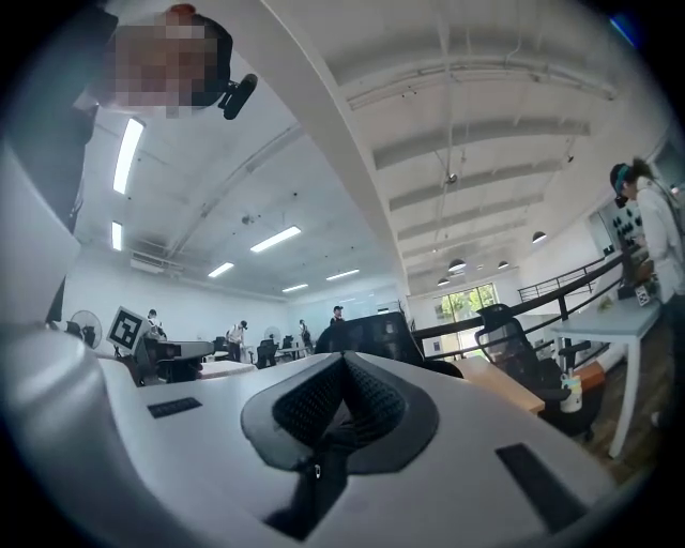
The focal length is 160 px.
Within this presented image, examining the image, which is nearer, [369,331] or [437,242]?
[369,331]

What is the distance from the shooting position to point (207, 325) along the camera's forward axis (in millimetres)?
4157

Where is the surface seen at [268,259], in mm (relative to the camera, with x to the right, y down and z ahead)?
(-2568, -460, 5263)

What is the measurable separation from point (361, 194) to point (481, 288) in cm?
683.3

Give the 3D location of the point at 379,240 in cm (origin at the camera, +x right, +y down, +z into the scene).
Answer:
(48.1, -43.5, 210.6)

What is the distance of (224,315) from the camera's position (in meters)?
4.826

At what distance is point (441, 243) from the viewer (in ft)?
17.497

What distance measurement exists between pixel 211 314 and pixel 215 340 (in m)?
0.886

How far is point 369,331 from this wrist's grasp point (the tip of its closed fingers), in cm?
45.1

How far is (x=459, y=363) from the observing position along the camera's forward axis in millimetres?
899

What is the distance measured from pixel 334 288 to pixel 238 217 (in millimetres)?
4171

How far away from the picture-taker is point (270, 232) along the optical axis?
3.948 m

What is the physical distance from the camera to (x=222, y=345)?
4197 mm

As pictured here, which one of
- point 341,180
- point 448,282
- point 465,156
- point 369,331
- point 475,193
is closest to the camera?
point 369,331

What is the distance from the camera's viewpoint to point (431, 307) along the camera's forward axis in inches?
226.81

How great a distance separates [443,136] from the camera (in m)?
1.970

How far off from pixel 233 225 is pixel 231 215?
351 mm

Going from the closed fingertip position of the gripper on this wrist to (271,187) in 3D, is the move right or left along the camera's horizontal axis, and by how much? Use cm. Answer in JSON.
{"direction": "left", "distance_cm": 132.2}

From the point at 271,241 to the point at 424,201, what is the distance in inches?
145.90

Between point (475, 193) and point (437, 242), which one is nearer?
point (475, 193)

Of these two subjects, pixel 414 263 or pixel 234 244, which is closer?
pixel 234 244

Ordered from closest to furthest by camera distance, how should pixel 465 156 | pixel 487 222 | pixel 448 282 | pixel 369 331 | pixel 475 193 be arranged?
pixel 369 331, pixel 465 156, pixel 475 193, pixel 487 222, pixel 448 282

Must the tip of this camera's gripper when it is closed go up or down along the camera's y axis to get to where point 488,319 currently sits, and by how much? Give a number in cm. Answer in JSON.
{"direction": "down", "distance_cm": 27.8}

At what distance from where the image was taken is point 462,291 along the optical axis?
555.1 centimetres

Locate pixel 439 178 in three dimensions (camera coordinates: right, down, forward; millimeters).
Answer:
(2129, -2103, 2997)

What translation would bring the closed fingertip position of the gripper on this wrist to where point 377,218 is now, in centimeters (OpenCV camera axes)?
(36.6, -62.4, 154.0)

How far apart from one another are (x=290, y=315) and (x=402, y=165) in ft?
20.157
